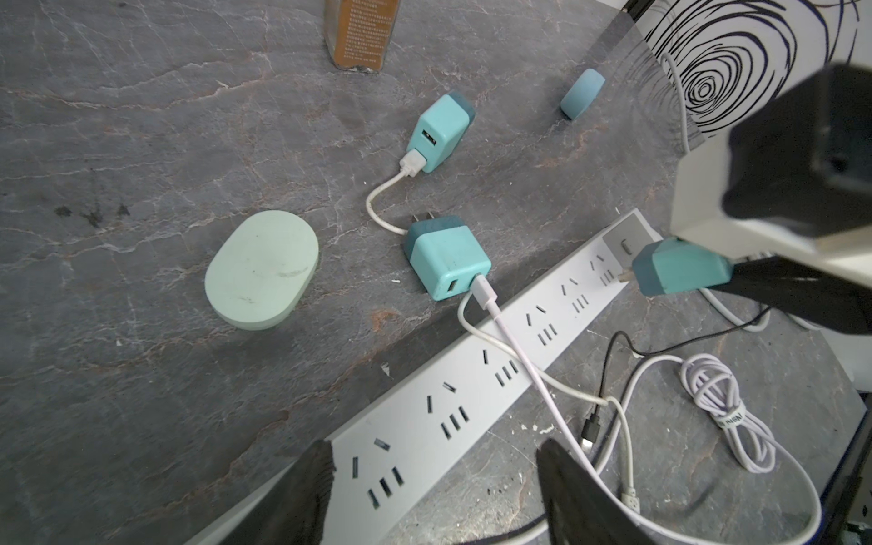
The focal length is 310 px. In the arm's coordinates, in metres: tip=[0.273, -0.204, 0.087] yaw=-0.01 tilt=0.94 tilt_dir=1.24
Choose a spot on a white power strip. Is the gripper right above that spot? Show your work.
White power strip: at (410, 436)
Spot straight below the gripper: (387, 438)
Error right in the image ~ 0.011 m
Error up in the image ~ 0.000 m
Image right, in the arm's axes = (cos(yaw), sin(yaw)) = (cos(-0.01), sin(-0.01)) = (1.000, -0.010)
Image up, in the arm's axes = (-sin(yaw), cos(yaw)) = (0.010, 1.000)
Move = error right * image right + error up * image up = 0.011 * (1.000, -0.010) + 0.000 * (0.010, 1.000) = (0.011, 0.000) m
New position = tip + move = (0.273, -0.204) + (0.011, 0.000) = (0.284, -0.204) m
Distance to move = sqrt(0.011**2 + 0.000**2) = 0.011 m
Lined up (within 0.02 m)? 0.011 < 0.02, so yes
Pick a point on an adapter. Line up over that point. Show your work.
Adapter: at (446, 256)
Spot straight below the gripper: (387, 438)
Error right in the image ~ 0.031 m
Error up in the image ~ 0.092 m
Image right, in the arm's axes = (cos(yaw), sin(yaw)) = (cos(-0.01), sin(-0.01)) = (1.000, -0.010)
Image up, in the arm's axes = (-sin(yaw), cos(yaw)) = (0.010, 1.000)
Move = error right * image right + error up * image up = 0.031 * (1.000, -0.010) + 0.092 * (0.010, 1.000) = (0.032, 0.092) m
New position = tip + move = (0.273, -0.204) + (0.032, 0.092) = (0.305, -0.112) m
Distance to move = sqrt(0.032**2 + 0.092**2) = 0.097 m
Lined up already (within 0.02 m)? 0.097 >= 0.02, so no
